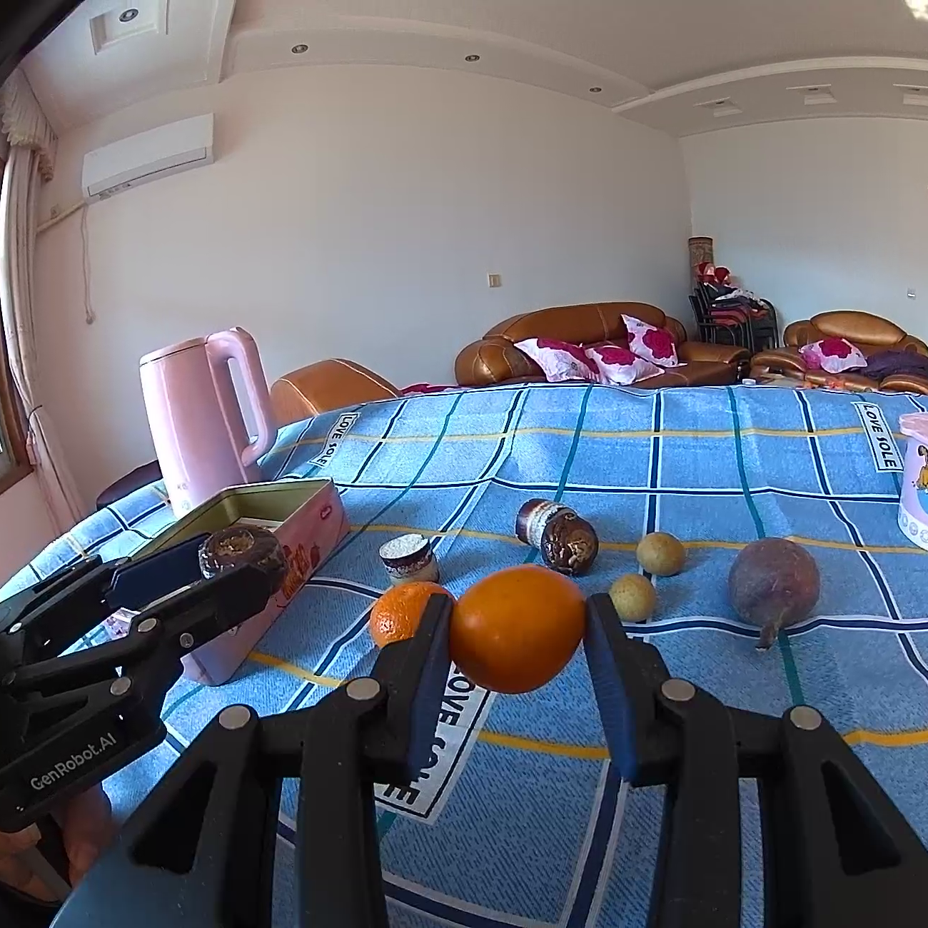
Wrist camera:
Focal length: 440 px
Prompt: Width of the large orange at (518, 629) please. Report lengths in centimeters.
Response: 3.3 centimeters.

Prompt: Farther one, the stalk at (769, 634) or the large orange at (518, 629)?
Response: The stalk.

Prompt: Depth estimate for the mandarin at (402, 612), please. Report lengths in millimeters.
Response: 202 millimeters.

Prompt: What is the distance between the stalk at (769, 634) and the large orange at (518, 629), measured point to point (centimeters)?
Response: 13.8 centimeters.

